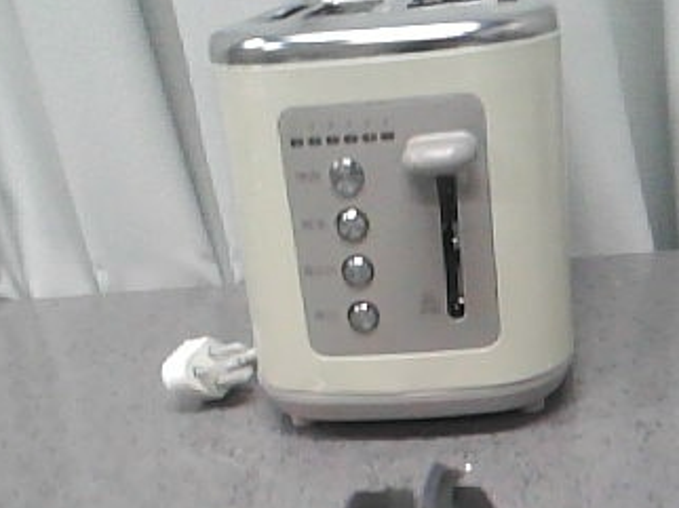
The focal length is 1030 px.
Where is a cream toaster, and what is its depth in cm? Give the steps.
Location: (393, 116)
Edges: (239, 219), (564, 189)
Apparent size = √((564 - 239)² + (219 - 189)²) = 326 px
Actual size ≈ 13.9 cm
Distance from the camera = focal length × actual size / apparent size = 1030 × 13.9 / 326 = 43.9 cm
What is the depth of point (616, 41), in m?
0.658
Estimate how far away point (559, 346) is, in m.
0.464
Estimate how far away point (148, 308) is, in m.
0.677
